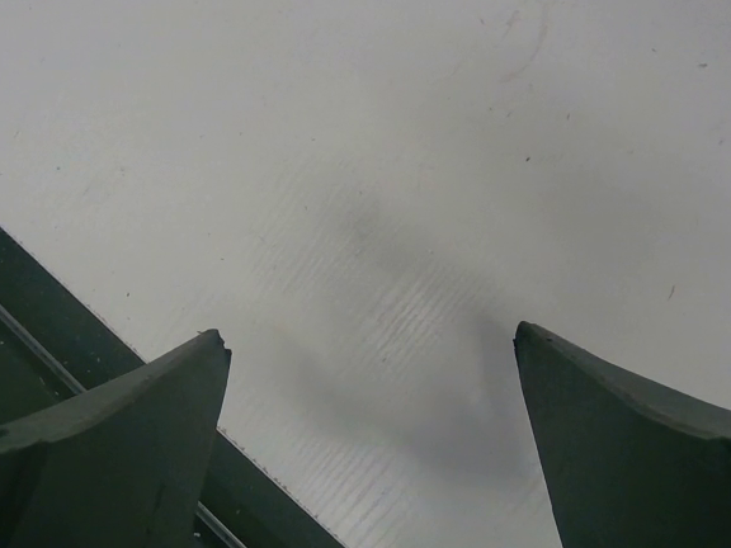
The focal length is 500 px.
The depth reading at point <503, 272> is 211 mm.
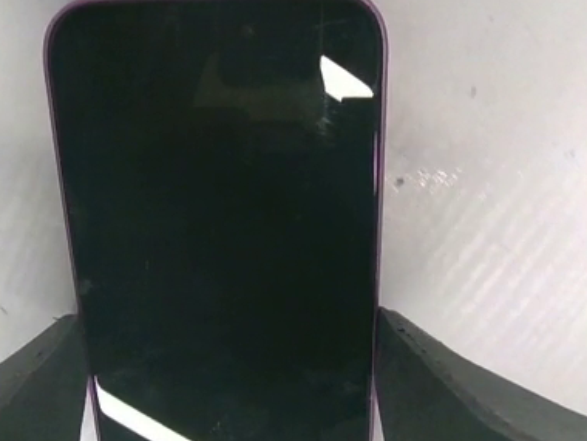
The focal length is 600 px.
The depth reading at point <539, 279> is 165 mm.
